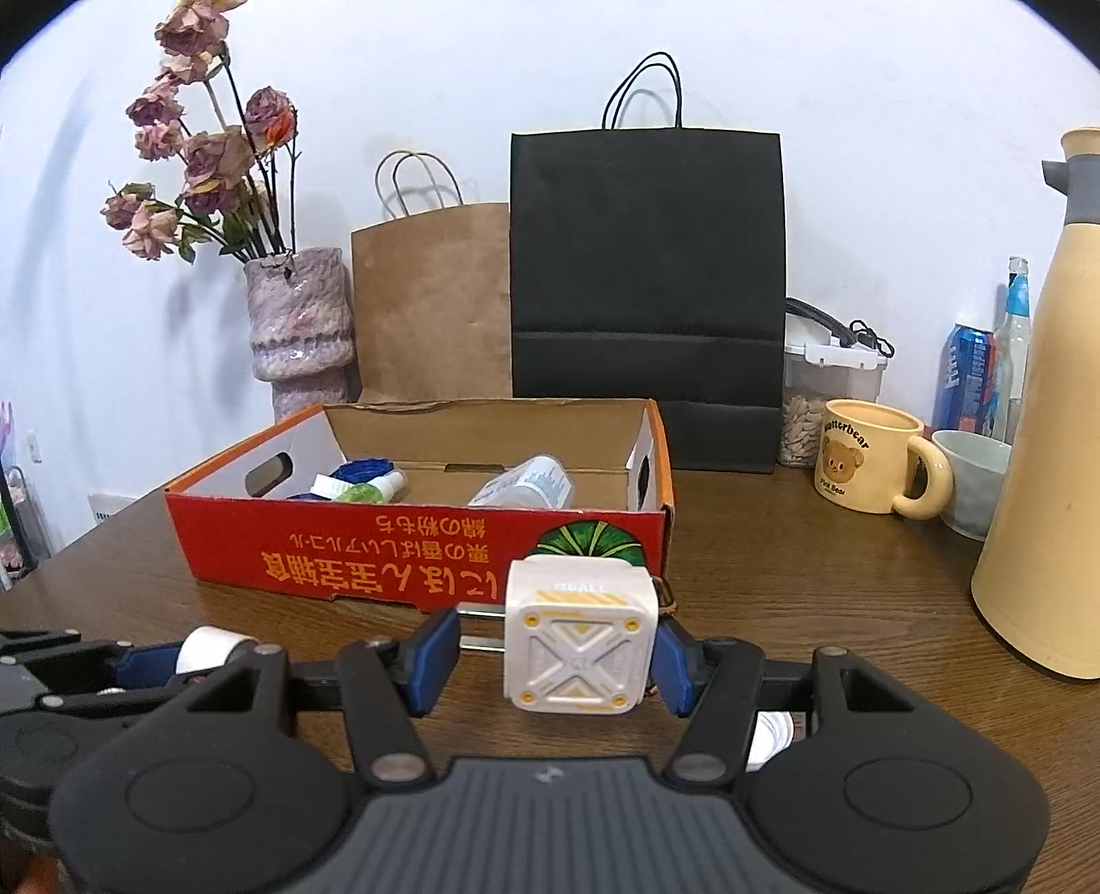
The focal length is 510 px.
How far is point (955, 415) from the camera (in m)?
0.460
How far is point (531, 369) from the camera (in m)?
0.477
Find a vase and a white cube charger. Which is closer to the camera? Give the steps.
Vase: pixel (300, 315), depth ≈ 50.0 cm
White cube charger: pixel (578, 616), depth ≈ 12.6 cm
Compare the depths: 12.6 < 50.0
Closer to the camera: white cube charger
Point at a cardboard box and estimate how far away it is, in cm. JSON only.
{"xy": [425, 551], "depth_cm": 26.0}
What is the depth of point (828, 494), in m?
0.401
